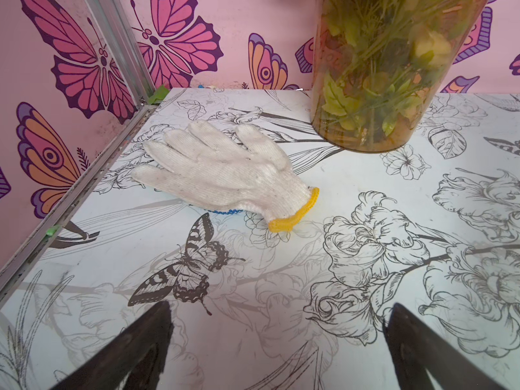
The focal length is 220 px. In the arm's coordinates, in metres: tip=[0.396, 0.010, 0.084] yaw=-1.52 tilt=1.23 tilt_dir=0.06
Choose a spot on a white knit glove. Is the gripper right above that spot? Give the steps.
White knit glove: at (221, 175)
Where the gripper would land: (281, 351)
Gap right in the picture ≈ -0.066 m
Gap up in the picture ≈ 0.150 m
Picture right, in the arm's axes = (cos(yaw), sin(yaw)) = (cos(-1.52), sin(-1.52)) = (0.051, -0.999)
Picture up, in the arm's axes = (-sin(yaw), cos(yaw)) = (0.999, 0.051)
Move = gap right × picture right + gap up × picture up = -0.066 × (0.051, -0.999) + 0.150 × (0.999, 0.051) = (0.146, 0.074) m
New position = tip + move = (0.396, 0.010) + (0.146, 0.074) = (0.542, 0.084) m
Length of the move = √(0.146² + 0.074²) = 0.164 m
Lined up (within 0.02 m)? 0.164 ≥ 0.02, so no
